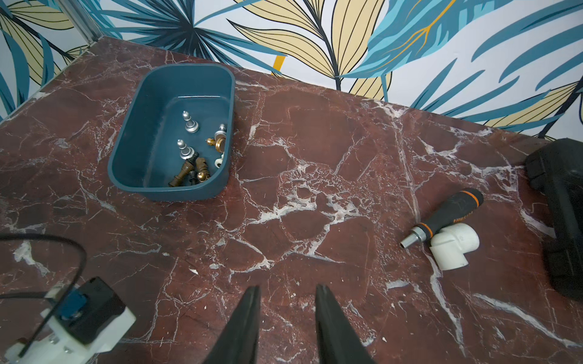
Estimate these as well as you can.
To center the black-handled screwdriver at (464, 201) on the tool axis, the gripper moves 27.2 centimeters to the right and 8.1 centimeters down.
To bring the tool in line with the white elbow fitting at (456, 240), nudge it right.
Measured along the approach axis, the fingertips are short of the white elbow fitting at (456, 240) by 16.0 centimeters.
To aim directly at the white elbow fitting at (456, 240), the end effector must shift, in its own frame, down.
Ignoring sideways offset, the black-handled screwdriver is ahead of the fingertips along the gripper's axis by 20.6 centimeters.
